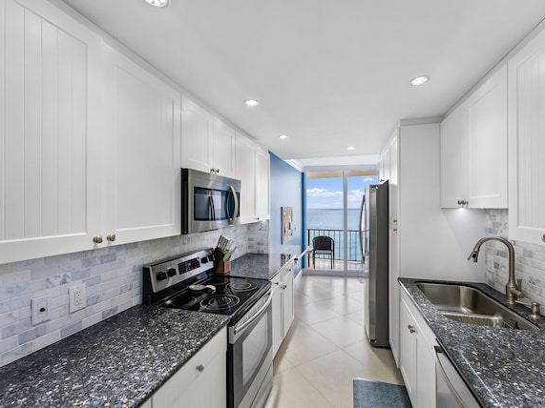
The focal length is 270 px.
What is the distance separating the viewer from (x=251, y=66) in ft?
5.11

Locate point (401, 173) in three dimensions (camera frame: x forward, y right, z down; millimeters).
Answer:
(2394, 1175, -283)

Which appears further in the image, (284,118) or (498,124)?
(284,118)

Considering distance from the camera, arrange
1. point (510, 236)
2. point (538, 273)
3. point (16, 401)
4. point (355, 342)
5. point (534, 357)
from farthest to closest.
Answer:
point (355, 342) → point (538, 273) → point (510, 236) → point (534, 357) → point (16, 401)

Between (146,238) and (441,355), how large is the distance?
1.61m

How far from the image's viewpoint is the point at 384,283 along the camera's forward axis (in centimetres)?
276

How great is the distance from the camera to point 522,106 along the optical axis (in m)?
1.23

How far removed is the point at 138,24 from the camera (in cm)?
121

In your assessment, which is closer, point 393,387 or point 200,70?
point 200,70

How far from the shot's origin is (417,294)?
1.96m

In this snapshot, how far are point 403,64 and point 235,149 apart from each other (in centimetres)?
154

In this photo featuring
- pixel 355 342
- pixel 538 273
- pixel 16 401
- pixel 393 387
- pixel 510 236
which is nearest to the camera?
pixel 16 401

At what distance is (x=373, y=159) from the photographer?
538cm

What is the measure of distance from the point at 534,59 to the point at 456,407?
5.09 feet

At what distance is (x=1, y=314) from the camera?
107cm

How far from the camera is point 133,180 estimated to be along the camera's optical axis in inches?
53.9

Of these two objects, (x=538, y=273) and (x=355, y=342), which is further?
(x=355, y=342)

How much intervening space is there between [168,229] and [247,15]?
120 centimetres

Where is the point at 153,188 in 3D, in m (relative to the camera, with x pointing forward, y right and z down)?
(1.50, -0.66, -0.09)

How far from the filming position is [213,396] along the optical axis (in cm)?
140

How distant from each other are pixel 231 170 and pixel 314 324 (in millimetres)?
2298

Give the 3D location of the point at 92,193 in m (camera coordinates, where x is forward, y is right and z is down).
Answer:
(1.15, -0.76, -0.05)

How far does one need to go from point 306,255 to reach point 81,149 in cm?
555
